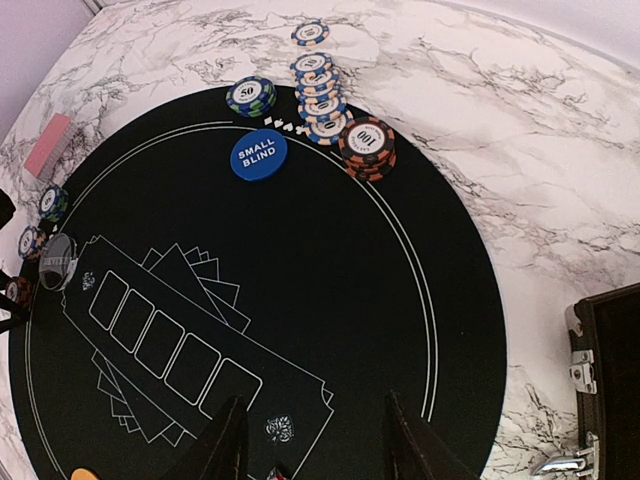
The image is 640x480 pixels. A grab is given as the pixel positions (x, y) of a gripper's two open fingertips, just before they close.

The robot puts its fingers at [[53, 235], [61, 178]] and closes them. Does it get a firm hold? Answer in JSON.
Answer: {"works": true}

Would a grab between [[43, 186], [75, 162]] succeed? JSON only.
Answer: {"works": false, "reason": "misses"}

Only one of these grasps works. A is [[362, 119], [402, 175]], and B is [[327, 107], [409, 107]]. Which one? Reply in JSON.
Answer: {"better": "A", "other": "misses"}

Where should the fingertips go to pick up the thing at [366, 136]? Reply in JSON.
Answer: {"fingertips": [[329, 157], [408, 147]]}

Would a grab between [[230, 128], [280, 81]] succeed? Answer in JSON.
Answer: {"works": true}

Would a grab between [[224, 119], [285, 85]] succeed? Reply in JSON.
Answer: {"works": true}

